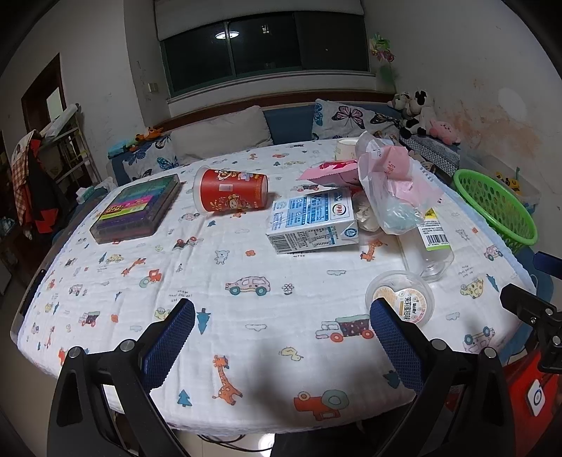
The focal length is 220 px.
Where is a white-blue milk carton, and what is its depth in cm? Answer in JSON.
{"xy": [319, 219], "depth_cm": 24.3}
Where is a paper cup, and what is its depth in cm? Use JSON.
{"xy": [217, 189], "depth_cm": 33.7}
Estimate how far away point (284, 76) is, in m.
1.59
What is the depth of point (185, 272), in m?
0.28
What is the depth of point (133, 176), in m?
1.22
